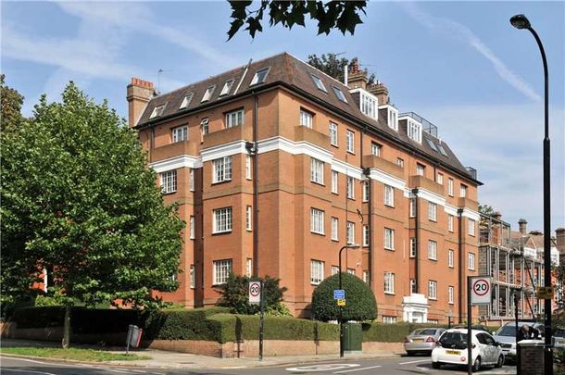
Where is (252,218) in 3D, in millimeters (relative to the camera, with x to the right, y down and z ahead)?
(-1721, 1801, 41375)

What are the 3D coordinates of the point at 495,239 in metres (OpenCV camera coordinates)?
(21.67, 5.26, 73.44)

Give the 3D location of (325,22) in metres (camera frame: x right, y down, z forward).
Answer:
(0.47, -1.78, 7.81)

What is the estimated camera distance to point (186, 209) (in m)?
44.3

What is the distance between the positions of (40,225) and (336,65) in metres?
45.0

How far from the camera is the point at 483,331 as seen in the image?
91.7 feet

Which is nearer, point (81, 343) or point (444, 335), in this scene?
point (444, 335)

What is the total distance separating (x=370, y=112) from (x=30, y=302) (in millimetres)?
26022

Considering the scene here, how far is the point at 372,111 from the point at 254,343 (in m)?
24.6

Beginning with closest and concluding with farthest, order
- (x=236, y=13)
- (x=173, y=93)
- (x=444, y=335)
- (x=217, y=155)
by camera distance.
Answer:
1. (x=236, y=13)
2. (x=444, y=335)
3. (x=217, y=155)
4. (x=173, y=93)

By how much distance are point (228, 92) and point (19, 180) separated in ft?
59.0

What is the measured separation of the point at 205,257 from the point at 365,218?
11284mm

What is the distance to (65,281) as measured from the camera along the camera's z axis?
3042 cm

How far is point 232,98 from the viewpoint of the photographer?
43562 millimetres

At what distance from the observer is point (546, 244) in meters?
16.4

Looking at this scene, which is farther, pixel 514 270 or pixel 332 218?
pixel 514 270

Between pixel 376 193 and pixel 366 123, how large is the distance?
4.67 meters

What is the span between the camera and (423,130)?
63438mm

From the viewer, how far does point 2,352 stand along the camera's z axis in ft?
94.6

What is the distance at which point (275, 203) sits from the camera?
40.2m

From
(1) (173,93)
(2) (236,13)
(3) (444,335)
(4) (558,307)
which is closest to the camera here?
(2) (236,13)

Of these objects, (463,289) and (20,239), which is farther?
(463,289)

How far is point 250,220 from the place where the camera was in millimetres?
41344
